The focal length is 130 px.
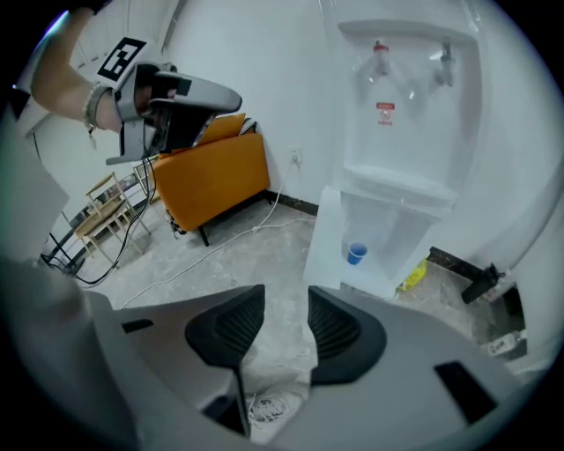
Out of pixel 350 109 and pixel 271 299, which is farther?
pixel 271 299

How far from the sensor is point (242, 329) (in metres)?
0.072

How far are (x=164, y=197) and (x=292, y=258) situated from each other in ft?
2.294

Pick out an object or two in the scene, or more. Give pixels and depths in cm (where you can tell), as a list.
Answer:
- door [324,238]
- blue cup [355,253]: 46.6 cm

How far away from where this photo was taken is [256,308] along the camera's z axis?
0.090m

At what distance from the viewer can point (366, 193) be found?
0.261 metres

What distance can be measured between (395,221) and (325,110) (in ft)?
1.801

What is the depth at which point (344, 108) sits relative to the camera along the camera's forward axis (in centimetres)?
19.1

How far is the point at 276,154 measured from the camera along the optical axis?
0.809 metres

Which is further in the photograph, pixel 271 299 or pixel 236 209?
pixel 236 209

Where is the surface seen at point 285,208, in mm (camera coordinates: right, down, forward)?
(10, -114, 996)

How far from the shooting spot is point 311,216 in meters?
0.888

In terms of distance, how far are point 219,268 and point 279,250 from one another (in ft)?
1.077

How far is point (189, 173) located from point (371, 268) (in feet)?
3.035

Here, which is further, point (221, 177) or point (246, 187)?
point (246, 187)

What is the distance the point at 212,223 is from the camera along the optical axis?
0.951 metres

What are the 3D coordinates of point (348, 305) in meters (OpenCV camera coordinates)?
(0.035, 0.046, 0.063)

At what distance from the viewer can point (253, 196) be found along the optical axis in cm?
113.2
